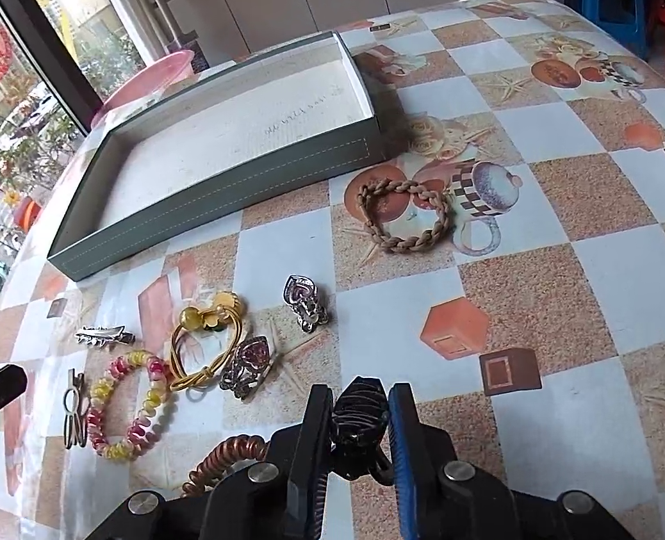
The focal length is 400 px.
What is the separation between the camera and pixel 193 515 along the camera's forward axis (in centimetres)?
6.4

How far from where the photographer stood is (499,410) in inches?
5.68

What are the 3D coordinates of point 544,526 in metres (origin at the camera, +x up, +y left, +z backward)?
(-0.048, -0.040, -0.055)

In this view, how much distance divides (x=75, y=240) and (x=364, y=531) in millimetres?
340

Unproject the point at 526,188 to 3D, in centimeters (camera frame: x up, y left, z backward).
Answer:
(5.0, -11.2, -20.8)

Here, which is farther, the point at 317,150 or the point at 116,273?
the point at 116,273

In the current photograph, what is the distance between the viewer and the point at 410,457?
7.7 centimetres

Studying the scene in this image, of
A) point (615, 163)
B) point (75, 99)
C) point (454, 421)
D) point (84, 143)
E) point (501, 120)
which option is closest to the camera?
point (454, 421)

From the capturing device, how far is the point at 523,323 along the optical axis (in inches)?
6.41

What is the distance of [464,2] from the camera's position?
0.433 meters

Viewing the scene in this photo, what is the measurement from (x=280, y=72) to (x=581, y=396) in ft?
1.321

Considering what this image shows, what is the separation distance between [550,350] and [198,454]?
0.175 m

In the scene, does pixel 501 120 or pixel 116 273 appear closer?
pixel 501 120

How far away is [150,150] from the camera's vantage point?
0.392 meters

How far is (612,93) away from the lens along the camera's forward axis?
233 millimetres

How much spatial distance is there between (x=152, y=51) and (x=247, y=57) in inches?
47.10

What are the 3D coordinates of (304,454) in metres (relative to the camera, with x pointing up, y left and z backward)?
(-0.039, 0.006, -0.078)

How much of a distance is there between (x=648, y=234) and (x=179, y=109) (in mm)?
453

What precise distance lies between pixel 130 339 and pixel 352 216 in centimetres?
16.5

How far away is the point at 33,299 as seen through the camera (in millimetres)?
309

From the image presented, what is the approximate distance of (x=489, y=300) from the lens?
175mm

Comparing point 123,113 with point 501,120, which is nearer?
point 501,120

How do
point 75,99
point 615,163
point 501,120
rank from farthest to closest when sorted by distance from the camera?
point 75,99, point 501,120, point 615,163
